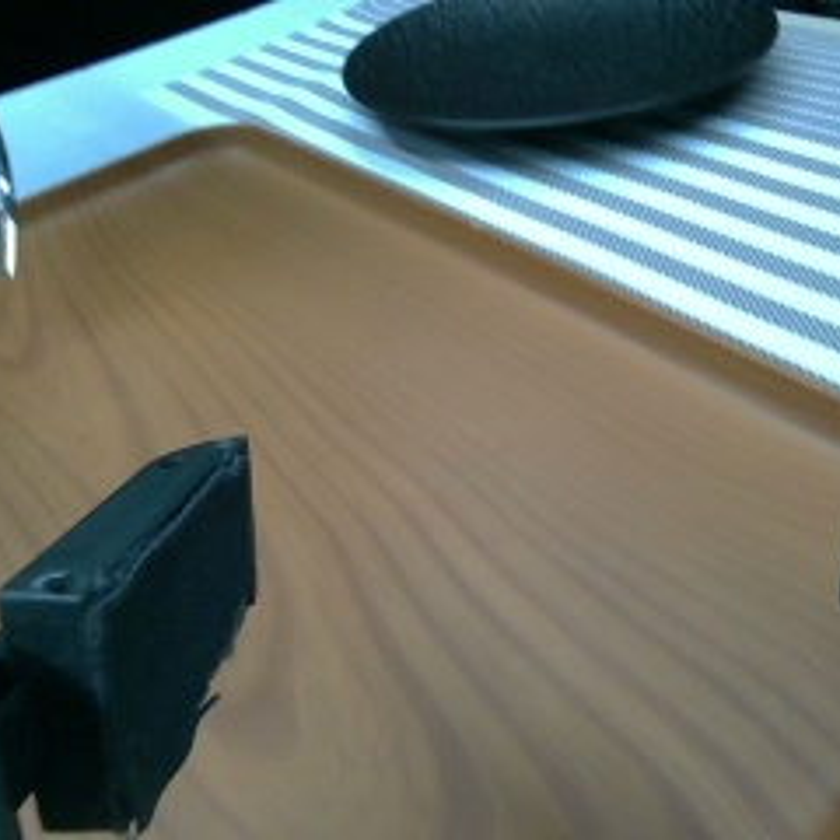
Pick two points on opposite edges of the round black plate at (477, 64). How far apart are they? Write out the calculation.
True size: about 19.6 cm
Edge pixels: (344, 64), (750, 64)
Size in pixels = 750 - 344 = 406 px
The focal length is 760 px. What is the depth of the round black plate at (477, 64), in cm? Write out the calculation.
Depth = focal length * true size / size in pixels = 760 * 19.6 / 406 = 36.7 cm
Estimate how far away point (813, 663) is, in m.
0.15
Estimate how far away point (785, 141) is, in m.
0.32
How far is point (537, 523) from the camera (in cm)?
18.5
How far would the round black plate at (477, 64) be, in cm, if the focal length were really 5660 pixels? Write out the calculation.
Depth = focal length * true size / size in pixels = 5660 * 19.6 / 406 = 273.2 cm
